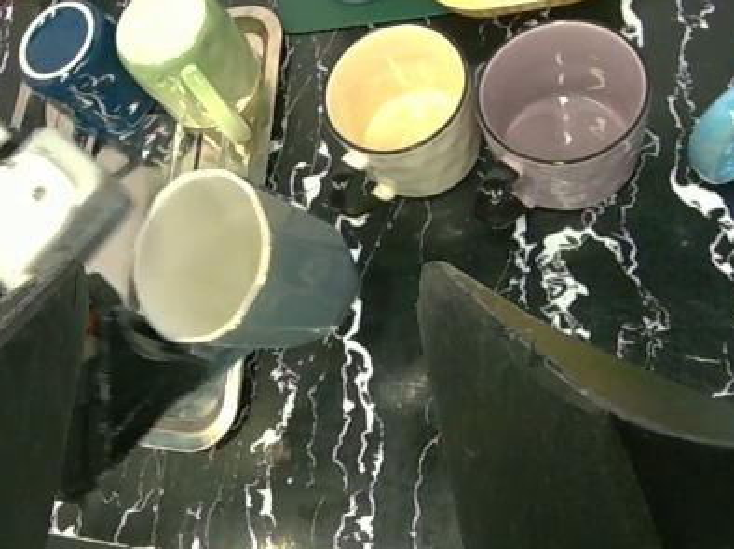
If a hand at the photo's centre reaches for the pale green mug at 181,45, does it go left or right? left
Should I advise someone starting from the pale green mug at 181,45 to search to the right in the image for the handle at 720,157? yes
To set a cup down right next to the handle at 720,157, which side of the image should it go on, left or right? right
